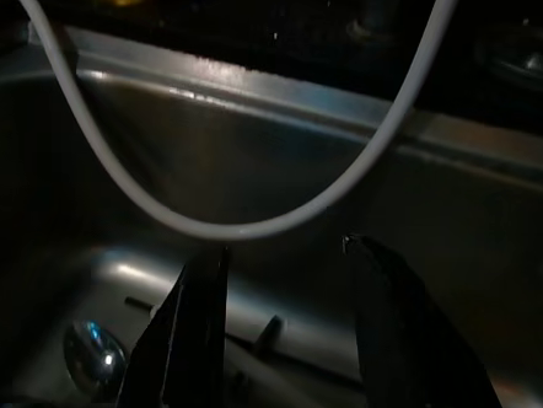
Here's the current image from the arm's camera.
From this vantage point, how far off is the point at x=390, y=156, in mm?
The depth is 319 millimeters.
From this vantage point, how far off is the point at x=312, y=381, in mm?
Estimated at 408 millimeters.
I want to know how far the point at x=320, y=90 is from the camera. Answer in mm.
The depth is 331 millimeters.
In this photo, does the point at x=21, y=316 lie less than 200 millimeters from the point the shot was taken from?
No.
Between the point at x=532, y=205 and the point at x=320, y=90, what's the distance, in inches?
Estimated: 5.9 inches.
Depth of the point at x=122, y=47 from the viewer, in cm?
Maybe 36.0 centimeters.
